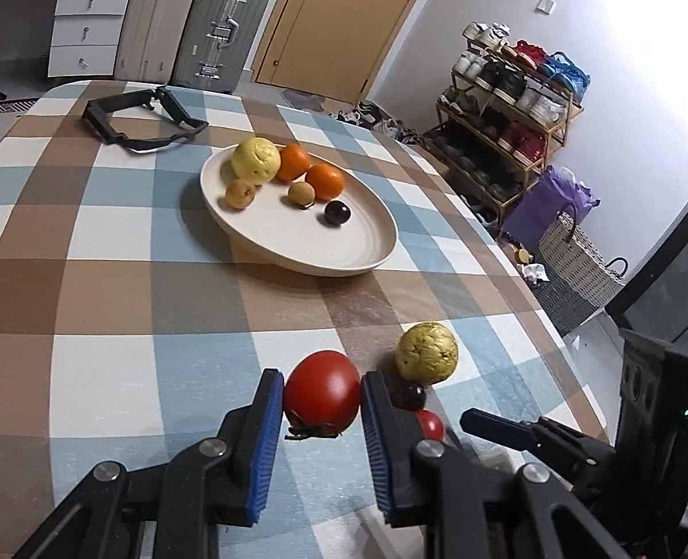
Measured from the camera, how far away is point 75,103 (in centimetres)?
39.0

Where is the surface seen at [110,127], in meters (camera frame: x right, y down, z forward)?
(-0.295, -0.199, 0.353)

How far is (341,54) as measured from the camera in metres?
2.525

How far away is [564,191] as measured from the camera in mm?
1477

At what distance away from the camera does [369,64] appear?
2715mm

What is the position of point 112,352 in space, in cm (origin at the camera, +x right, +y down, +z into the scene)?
(-16.2, 5.1, 20.7)

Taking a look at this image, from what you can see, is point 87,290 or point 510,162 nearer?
point 87,290

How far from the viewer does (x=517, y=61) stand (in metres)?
1.506

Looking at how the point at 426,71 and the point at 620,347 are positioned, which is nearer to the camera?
the point at 620,347

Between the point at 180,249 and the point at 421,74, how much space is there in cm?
289.7

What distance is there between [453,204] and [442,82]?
2251mm

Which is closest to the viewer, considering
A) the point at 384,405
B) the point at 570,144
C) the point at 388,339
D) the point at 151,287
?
the point at 384,405

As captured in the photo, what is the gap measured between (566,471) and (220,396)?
22.3 cm

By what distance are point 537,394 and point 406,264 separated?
238 mm

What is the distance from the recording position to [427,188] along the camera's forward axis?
675 mm

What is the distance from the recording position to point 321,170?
0.431 meters

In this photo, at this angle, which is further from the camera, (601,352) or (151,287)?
(601,352)

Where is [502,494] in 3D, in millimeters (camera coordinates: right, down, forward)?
(37, 49, 64)

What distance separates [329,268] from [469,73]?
197.5cm

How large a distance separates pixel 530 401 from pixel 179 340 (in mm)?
380

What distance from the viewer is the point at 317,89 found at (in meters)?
2.677

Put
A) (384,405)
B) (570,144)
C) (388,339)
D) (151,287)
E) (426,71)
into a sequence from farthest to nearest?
(426,71) > (570,144) > (388,339) > (151,287) > (384,405)

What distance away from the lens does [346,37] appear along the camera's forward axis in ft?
7.916
